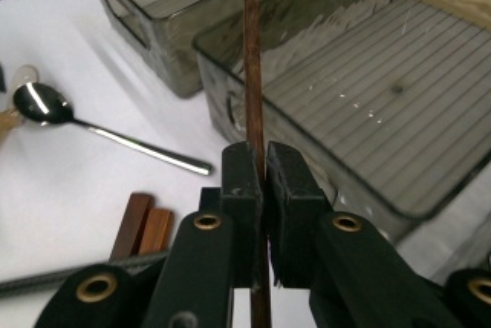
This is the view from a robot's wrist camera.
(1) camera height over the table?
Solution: 19.9 cm
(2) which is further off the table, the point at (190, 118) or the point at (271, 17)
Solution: the point at (271, 17)
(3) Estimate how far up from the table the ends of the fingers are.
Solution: 10.3 cm
